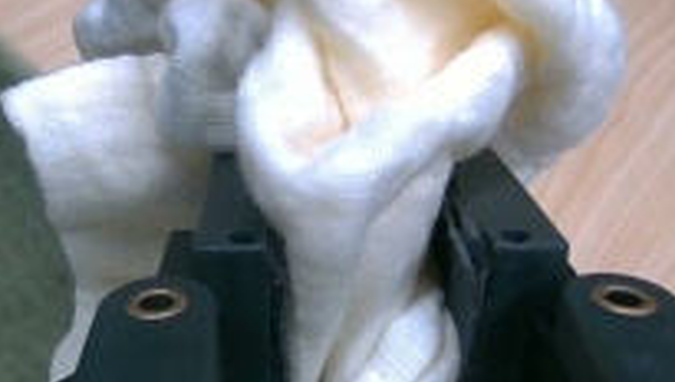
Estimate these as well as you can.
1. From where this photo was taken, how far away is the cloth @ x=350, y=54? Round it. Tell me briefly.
About 4 inches from the camera.
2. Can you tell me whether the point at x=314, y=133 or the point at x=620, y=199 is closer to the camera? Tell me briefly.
The point at x=314, y=133 is in front.
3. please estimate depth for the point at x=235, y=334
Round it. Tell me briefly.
Estimated at 3 inches.
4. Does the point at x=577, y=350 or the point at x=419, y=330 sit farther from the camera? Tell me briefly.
The point at x=419, y=330 is further away.
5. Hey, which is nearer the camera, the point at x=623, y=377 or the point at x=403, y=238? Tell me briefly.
It looks like the point at x=623, y=377 is nearer.
